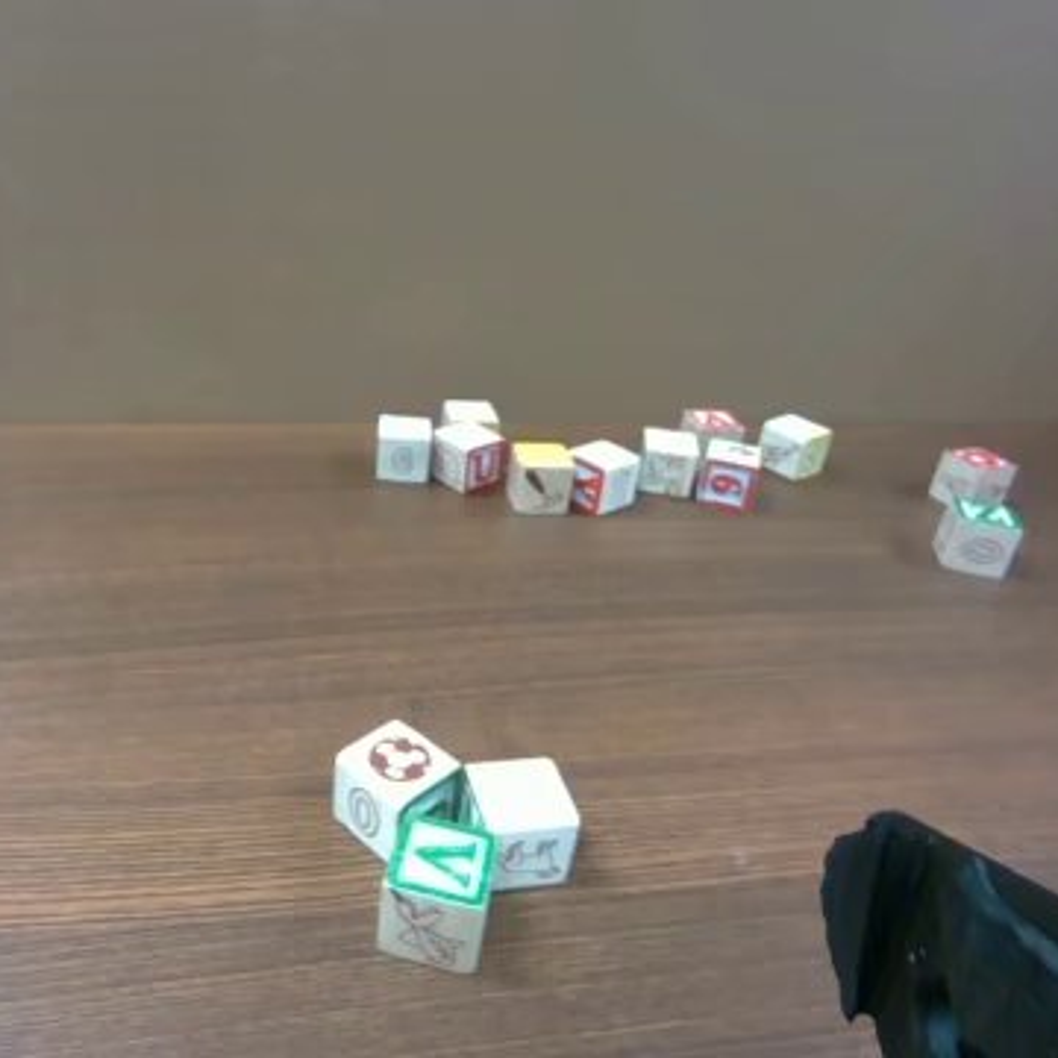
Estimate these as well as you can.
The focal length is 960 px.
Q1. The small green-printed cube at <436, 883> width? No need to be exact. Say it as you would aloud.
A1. thirty-one millimetres

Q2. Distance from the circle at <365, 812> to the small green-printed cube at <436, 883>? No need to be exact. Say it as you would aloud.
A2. forty-seven millimetres

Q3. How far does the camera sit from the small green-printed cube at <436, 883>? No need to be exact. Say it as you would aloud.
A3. two hundred seventy-four millimetres

